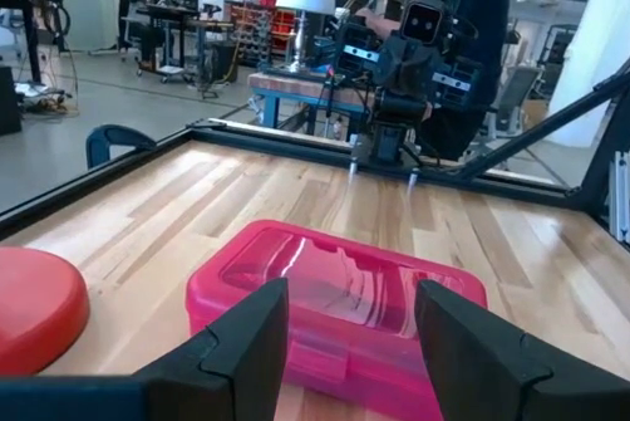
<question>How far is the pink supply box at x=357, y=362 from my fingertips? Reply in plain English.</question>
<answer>It measures 15.7 centimeters.</answer>
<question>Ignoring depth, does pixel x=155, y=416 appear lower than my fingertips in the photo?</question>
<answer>Yes.</answer>
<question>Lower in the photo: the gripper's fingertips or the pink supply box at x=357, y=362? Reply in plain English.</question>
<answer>The pink supply box at x=357, y=362 is lower in the photo.</answer>
